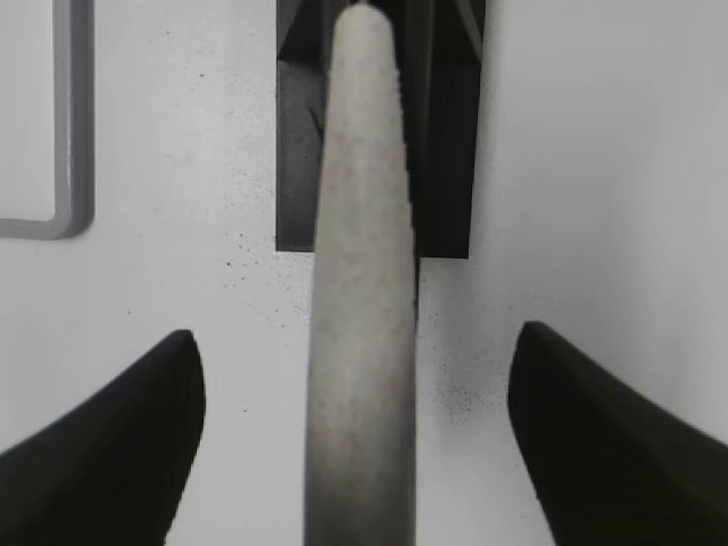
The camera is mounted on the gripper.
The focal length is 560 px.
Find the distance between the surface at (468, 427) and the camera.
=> ~245 millimetres
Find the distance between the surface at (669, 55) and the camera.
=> ~218 millimetres
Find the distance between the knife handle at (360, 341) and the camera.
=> ~88 millimetres
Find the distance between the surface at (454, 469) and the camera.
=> ~249 millimetres
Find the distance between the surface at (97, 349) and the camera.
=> ~240 millimetres
